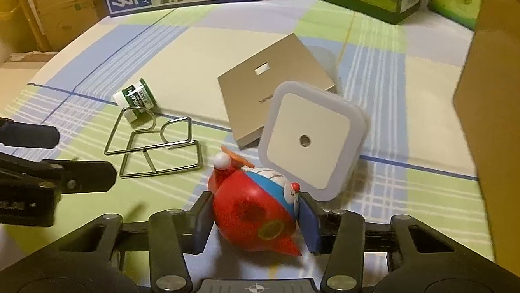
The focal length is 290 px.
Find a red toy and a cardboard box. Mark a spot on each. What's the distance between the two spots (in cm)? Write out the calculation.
Red toy: at (255, 201), depth ≈ 11.5 cm
Cardboard box: at (247, 87), depth ≈ 24.7 cm
Offset in the image plane ≈ 6.5 cm
Depth offset = 24.7 - 11.5 = 13.2 cm
Distance = sqrt(offset in the image plane^2 + depth offset^2) = sqrt(6.5^2 + 13.2^2) = 14.7 cm
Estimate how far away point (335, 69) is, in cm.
28.9
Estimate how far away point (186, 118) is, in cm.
25.0
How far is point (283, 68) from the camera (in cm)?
23.9
